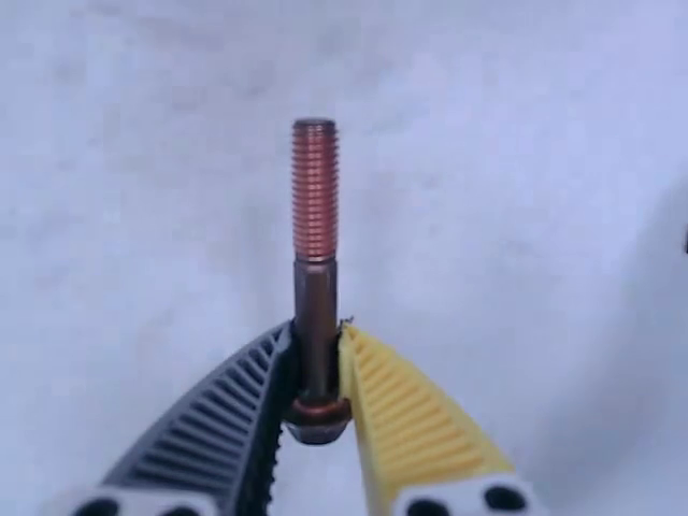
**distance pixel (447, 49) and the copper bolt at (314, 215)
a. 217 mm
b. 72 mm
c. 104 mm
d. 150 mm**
b.

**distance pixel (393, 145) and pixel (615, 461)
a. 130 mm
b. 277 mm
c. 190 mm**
c.

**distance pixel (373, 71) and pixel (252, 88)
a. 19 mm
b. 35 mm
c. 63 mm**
b.

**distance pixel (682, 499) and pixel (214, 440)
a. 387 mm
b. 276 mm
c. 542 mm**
b.

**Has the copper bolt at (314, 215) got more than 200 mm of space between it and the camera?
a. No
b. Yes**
a.

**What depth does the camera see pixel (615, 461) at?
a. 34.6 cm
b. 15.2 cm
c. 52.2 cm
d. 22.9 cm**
d.

